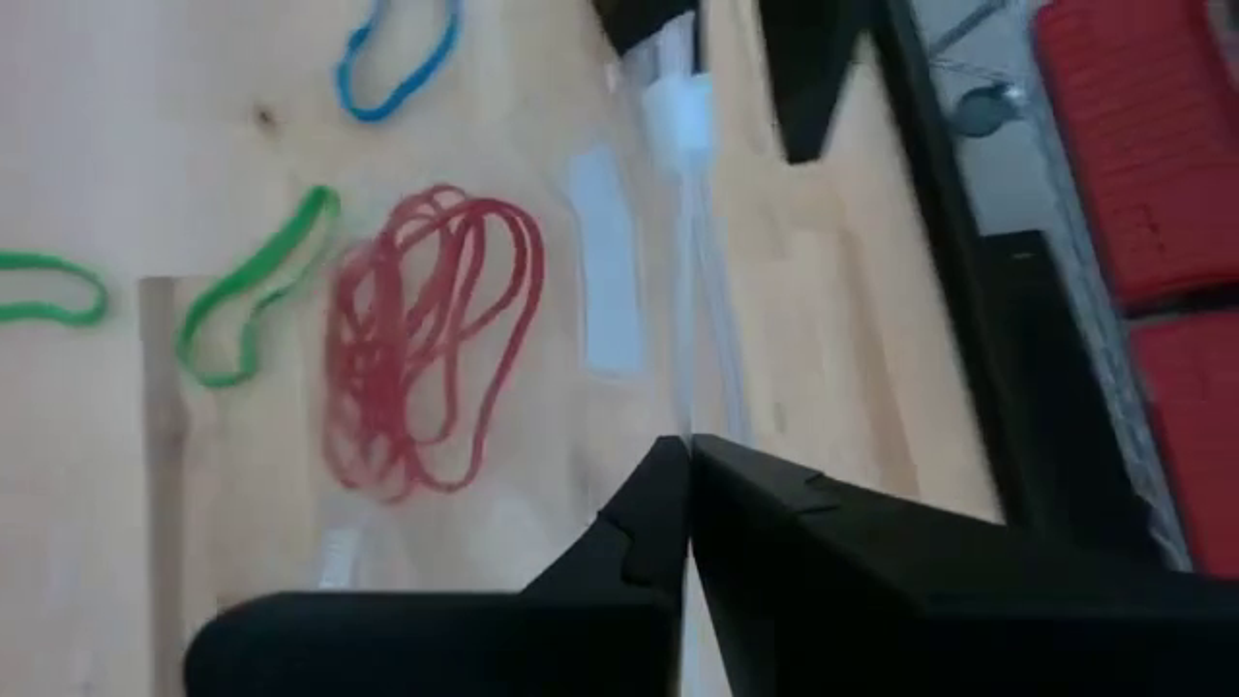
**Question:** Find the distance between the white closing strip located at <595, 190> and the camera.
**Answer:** The white closing strip located at <595, 190> sits about 26.8 centimetres away.

